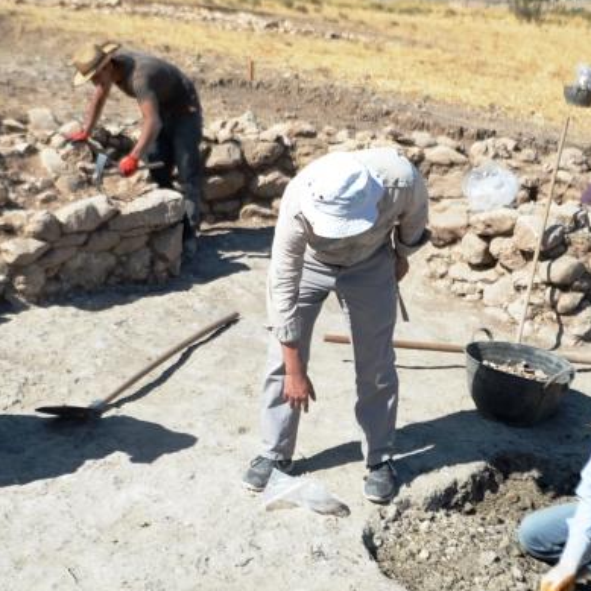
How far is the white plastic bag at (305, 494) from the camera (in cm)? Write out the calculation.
Opposite edges: (261, 498), (349, 507)
True size ≈ 40.4 cm
Size in the image = sqrt((349 - 261)^2 + (507 - 498)^2) = 88 px
Focal length ≈ 870 px
Distance from the camera = focal length * true size / size in the image = 870 * 40.4 / 88 = 399.4 cm
